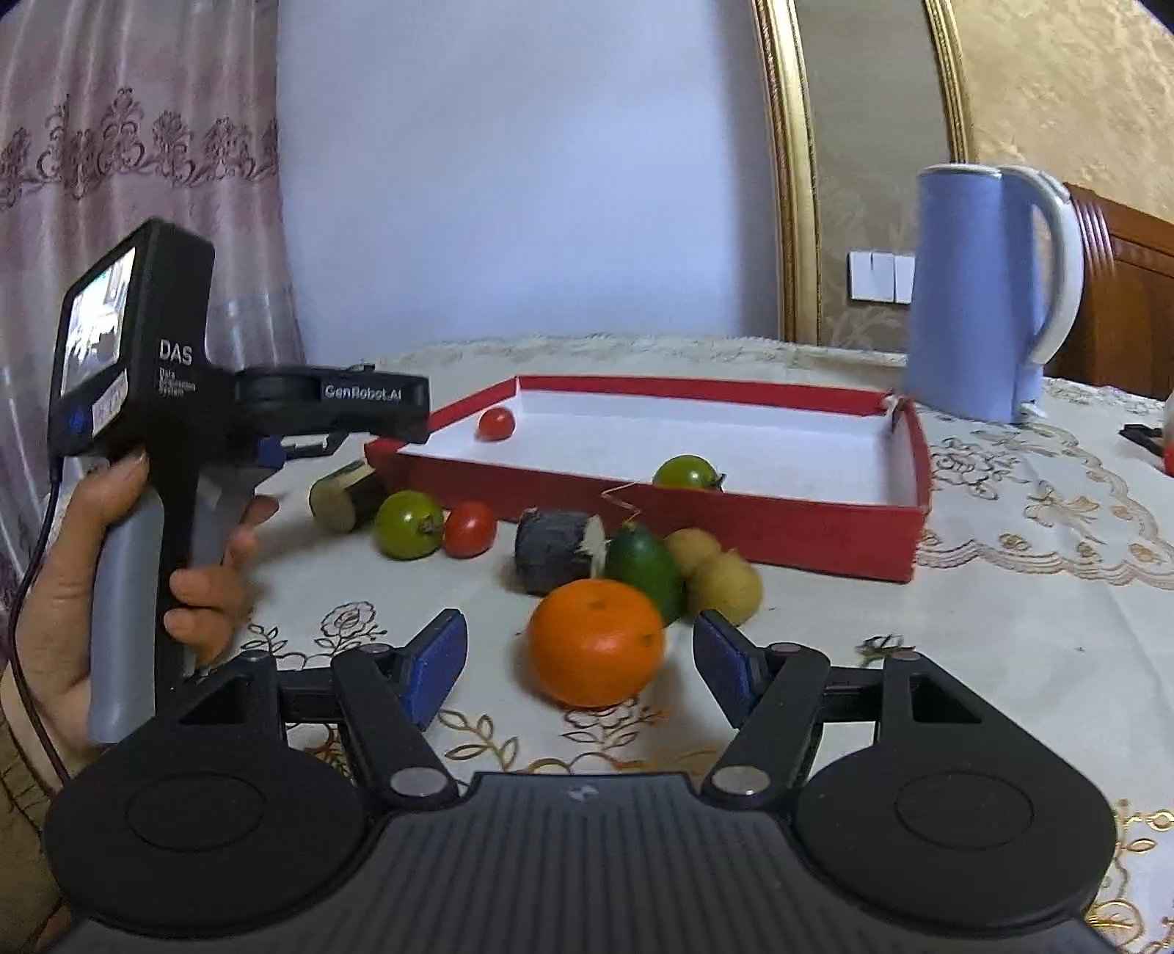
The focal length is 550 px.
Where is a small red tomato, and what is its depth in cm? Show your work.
Pixel: (470, 528)
Edges: (469, 502), (469, 557)
Size in pixels = 557 - 502 = 55 px
Physical size ~ 2.7 cm
Depth = focal length * physical size / size in pixels = 550 * 2.7 / 55 = 27.0 cm
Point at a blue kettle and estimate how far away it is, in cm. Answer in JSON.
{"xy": [984, 332], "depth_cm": 36.3}
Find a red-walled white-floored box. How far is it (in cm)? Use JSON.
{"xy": [825, 472], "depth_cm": 31.3}
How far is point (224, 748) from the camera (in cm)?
5.4
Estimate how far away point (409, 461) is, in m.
0.307
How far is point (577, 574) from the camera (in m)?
0.210
